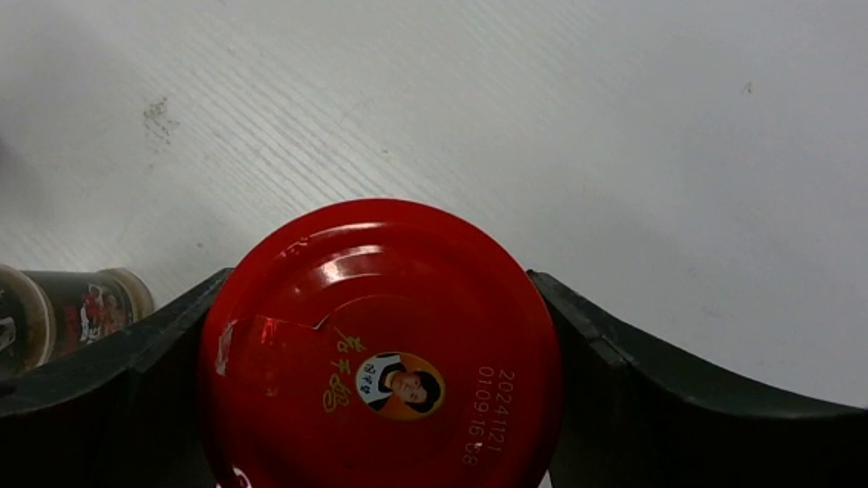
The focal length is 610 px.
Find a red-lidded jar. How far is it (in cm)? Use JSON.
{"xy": [378, 372], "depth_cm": 10.2}
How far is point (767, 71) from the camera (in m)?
0.243
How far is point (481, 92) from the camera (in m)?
0.247
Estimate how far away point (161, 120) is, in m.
0.251
